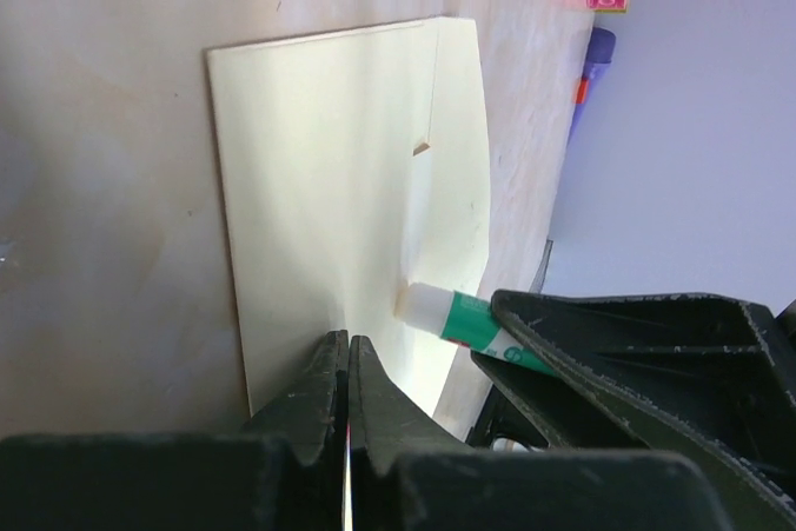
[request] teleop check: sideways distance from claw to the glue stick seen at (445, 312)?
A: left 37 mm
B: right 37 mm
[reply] B
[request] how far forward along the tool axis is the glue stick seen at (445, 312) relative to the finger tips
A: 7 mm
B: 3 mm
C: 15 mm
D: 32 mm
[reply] D
